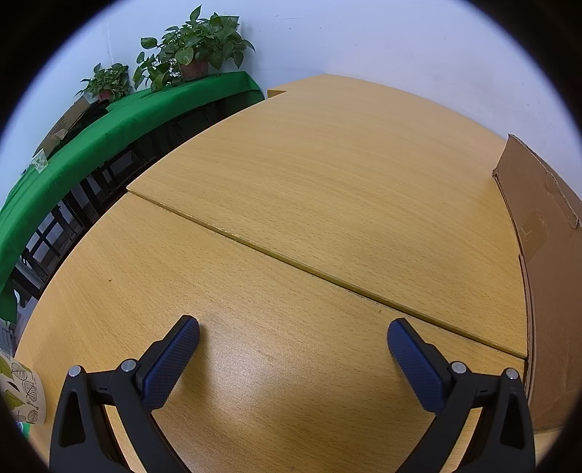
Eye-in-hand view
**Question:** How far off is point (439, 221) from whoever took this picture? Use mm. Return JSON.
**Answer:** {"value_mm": 159}

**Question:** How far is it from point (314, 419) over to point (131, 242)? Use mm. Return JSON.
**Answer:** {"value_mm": 178}

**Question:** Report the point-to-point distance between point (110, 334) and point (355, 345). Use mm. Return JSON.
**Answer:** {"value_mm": 152}

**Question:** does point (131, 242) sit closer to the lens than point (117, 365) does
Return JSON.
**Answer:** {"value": false}

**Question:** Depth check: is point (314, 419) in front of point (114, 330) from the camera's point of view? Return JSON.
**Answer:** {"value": true}

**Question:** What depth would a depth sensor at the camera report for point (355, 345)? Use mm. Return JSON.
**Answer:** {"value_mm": 107}

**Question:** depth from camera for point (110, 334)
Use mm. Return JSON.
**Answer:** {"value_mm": 103}

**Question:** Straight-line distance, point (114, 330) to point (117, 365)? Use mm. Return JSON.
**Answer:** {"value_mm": 24}

